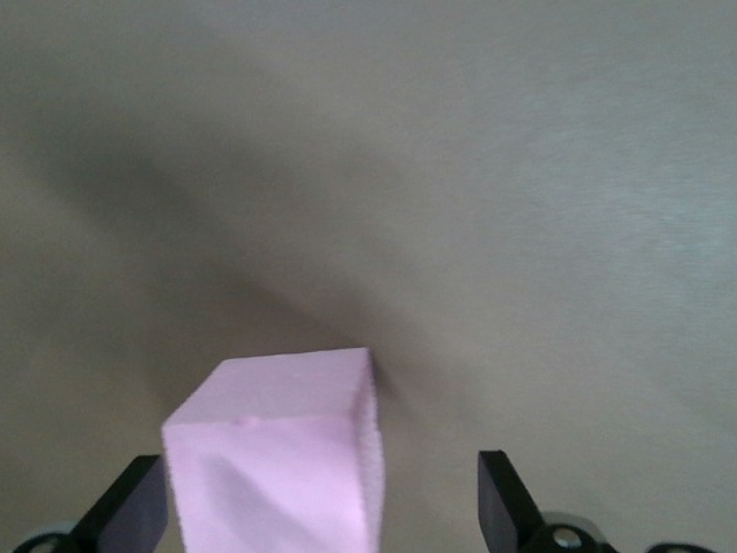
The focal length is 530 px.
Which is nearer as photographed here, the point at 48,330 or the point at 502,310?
the point at 502,310

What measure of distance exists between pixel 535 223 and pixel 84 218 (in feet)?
0.592

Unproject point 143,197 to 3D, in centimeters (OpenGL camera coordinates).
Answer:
(-9.1, 3.2, -21.2)

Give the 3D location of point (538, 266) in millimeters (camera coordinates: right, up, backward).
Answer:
(64, 4, -203)

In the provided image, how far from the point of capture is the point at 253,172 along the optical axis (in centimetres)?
20.6

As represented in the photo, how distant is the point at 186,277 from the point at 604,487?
19.1cm

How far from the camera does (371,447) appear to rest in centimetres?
19.5

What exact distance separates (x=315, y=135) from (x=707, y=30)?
14.1 cm

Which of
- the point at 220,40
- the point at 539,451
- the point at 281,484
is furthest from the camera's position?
the point at 539,451

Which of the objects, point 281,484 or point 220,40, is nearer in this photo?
point 281,484

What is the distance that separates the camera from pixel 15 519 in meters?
0.250

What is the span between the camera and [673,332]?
20.3cm

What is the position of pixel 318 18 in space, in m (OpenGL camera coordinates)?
(-0.018, 0.095, -0.192)

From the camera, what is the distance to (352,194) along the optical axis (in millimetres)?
204

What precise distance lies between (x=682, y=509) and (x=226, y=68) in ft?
0.821

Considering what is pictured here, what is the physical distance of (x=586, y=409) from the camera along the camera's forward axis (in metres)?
0.212

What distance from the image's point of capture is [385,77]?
0.194 meters

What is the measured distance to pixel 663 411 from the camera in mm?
209

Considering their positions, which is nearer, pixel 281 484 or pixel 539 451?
pixel 281 484

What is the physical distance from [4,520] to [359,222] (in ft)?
0.732

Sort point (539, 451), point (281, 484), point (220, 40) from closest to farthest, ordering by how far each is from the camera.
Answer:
1. point (281, 484)
2. point (220, 40)
3. point (539, 451)

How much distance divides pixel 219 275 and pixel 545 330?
13.1 centimetres

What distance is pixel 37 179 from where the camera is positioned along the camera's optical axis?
0.214m
